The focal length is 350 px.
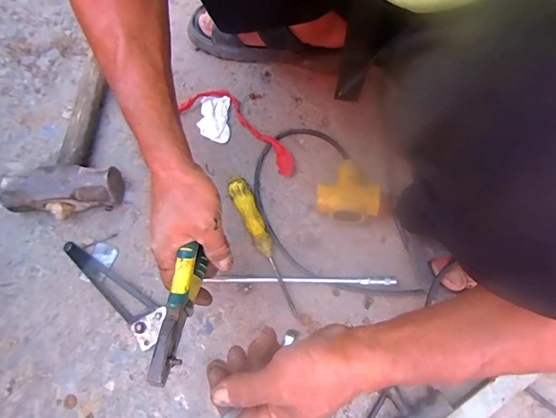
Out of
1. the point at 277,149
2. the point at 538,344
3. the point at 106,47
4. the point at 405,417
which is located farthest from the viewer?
the point at 277,149

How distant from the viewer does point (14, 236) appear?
0.493 m

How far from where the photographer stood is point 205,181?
34.1 cm

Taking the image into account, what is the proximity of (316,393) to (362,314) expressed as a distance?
22.7cm

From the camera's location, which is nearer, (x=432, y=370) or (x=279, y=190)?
(x=432, y=370)

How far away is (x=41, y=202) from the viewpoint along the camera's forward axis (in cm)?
46.1

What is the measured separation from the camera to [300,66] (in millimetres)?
584

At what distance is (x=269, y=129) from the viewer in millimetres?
552

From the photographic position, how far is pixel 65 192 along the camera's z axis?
459 mm

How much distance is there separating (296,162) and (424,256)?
0.222 m

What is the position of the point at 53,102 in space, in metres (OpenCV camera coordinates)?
(-0.361, -0.171, 0.571)

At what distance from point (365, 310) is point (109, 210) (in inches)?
15.08

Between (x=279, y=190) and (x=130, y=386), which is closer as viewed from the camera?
(x=130, y=386)

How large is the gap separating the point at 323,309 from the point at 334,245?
0.089 metres

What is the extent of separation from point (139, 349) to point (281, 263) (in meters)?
0.210

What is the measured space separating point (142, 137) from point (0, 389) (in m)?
0.370

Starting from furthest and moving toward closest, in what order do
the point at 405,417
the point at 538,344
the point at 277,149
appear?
the point at 277,149 → the point at 405,417 → the point at 538,344

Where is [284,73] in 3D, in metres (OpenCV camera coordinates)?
(0.011, -0.224, 0.588)

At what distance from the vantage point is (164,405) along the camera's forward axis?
16.85 inches

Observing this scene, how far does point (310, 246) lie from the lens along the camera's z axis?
1.635 feet

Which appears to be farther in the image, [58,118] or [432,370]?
[58,118]

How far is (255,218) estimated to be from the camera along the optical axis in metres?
0.480

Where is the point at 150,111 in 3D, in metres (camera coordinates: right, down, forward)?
(-0.117, -0.089, 0.324)
